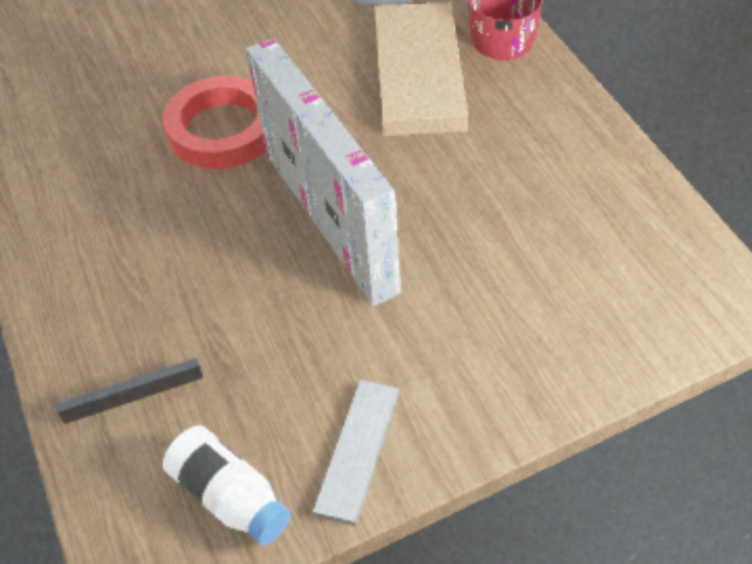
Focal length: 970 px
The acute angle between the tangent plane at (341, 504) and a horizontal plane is 1°.
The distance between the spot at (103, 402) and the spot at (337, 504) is 0.210 m.
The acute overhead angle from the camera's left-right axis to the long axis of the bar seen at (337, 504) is 73°.
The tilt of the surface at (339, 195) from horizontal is 90°.
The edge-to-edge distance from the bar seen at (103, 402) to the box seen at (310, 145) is 0.153 m.
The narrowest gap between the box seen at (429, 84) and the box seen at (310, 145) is 0.085 m.
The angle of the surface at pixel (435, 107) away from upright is 88°.
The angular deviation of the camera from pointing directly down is 37°.
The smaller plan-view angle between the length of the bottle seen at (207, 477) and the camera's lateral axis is 43°.
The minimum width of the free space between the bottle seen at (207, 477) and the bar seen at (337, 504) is 0.018 m.
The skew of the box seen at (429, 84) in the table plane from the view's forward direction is 1°.
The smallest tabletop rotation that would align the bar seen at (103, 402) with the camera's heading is 74°.
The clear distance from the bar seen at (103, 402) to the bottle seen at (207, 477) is 0.062 m.
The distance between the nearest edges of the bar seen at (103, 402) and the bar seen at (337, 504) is 0.128 m.
